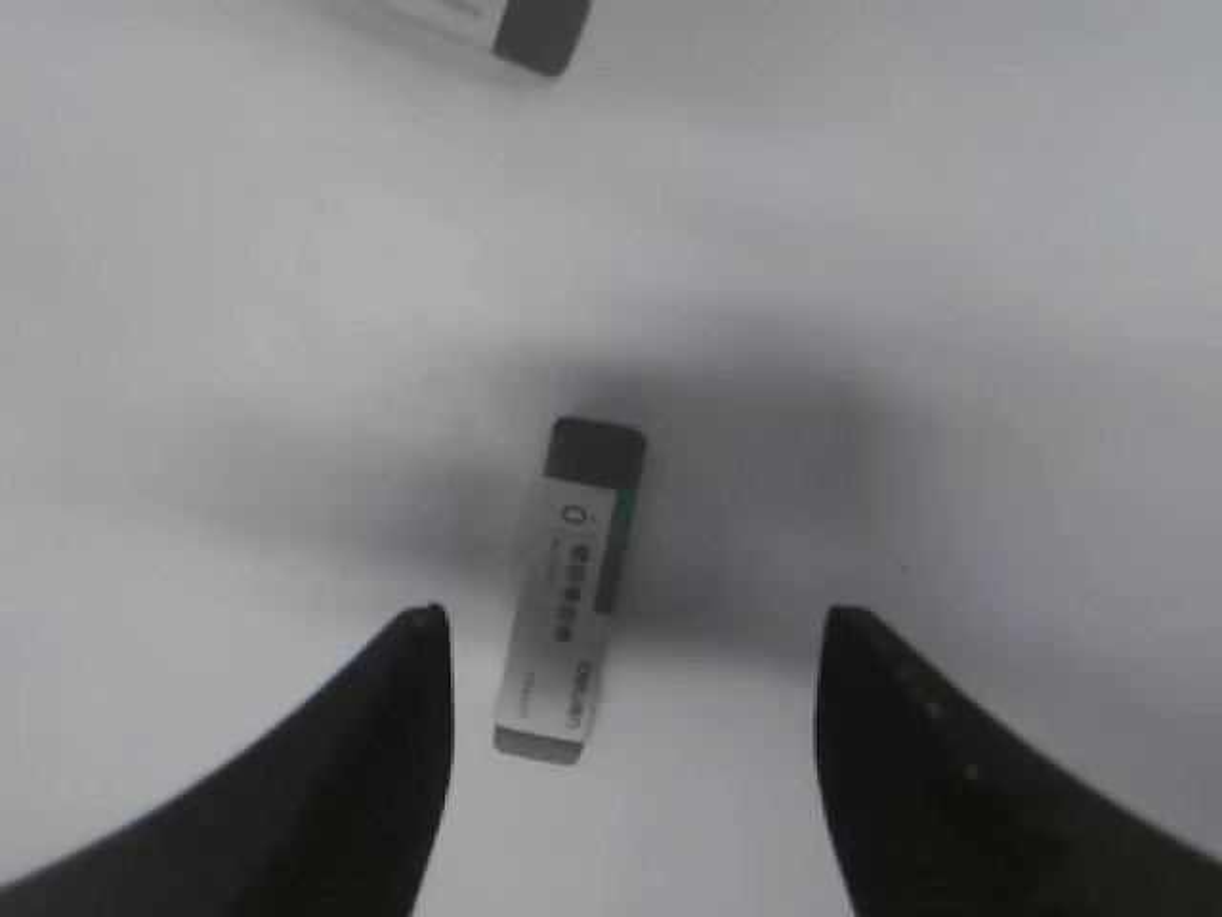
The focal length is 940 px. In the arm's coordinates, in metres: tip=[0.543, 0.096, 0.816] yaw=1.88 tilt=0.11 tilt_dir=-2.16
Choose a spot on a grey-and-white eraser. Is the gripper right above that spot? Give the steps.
Grey-and-white eraser: pixel (531, 33)
Going straight down, the gripper lands at: (642, 548)
Error right in the picture ≈ -0.016 m
Error up in the picture ≈ 0.080 m
Picture right, in the arm's axes = (cos(yaw), sin(yaw)) = (cos(1.88), sin(1.88)) = (-0.304, 0.953)
Picture up, in the arm's axes = (-sin(yaw), cos(yaw)) = (-0.953, -0.304)
Move = error right · picture right + error up · picture up = -0.016 · (-0.304, 0.953) + 0.080 · (-0.953, -0.304) = (-0.071, -0.040) m
Target = tip + move = (0.543, 0.096) + (-0.071, -0.040) = (0.472, 0.056) m
Distance to move = √((-0.071)² + (-0.040)²) = 0.081 m
Lined up (within 0.02 m)? 0.081 ≥ 0.02, so no
